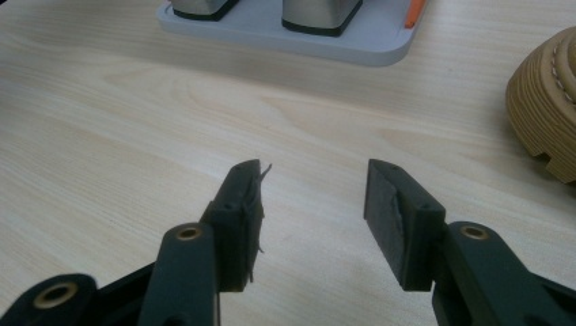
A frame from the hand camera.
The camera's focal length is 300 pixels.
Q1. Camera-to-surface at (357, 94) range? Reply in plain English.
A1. It's 197 millimetres away.

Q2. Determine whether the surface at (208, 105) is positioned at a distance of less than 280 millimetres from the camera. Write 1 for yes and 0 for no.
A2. 1

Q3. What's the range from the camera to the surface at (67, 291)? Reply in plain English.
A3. Its depth is about 54 millimetres.

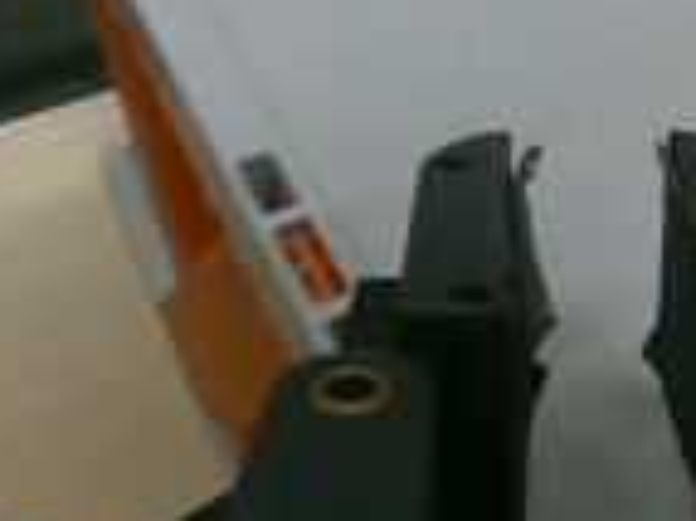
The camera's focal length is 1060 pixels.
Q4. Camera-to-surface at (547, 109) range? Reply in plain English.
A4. It's 137 millimetres away.

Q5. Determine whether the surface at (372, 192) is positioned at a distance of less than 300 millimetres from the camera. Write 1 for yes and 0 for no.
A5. 1

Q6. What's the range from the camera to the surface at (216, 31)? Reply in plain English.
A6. Its depth is about 148 millimetres.

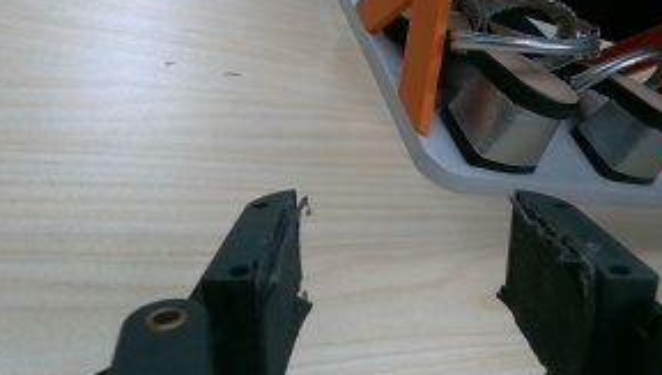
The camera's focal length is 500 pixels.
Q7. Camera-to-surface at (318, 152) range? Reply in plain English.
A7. It's 259 millimetres away.

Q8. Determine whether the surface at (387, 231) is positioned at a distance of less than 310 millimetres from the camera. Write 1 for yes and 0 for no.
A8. 1

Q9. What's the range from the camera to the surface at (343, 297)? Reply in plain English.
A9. Its depth is about 198 millimetres.

